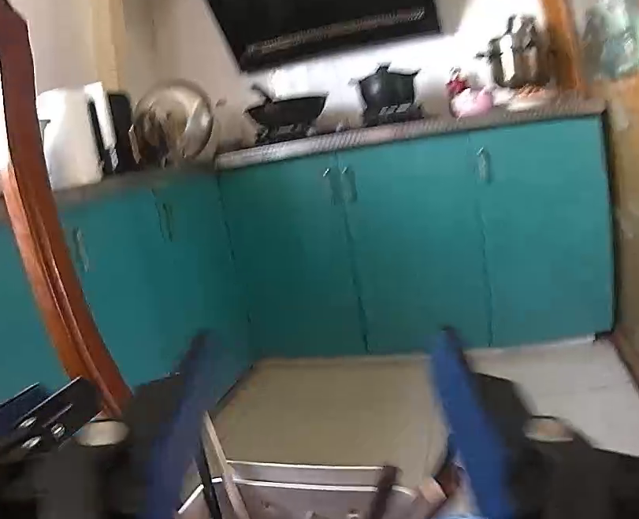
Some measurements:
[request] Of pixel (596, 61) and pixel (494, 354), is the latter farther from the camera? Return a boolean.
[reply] true
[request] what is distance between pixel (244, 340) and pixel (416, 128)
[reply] 0.91m
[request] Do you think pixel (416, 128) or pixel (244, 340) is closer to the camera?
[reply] pixel (416, 128)
